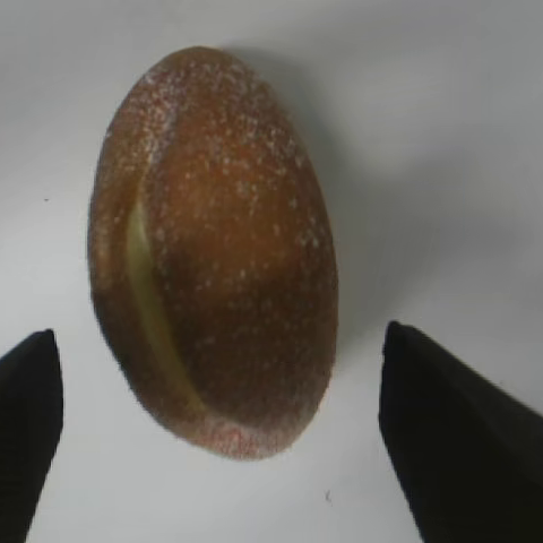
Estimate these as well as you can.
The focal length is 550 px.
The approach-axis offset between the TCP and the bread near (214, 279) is 0.012 meters.
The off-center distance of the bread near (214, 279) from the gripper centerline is 0.001 meters to the left.
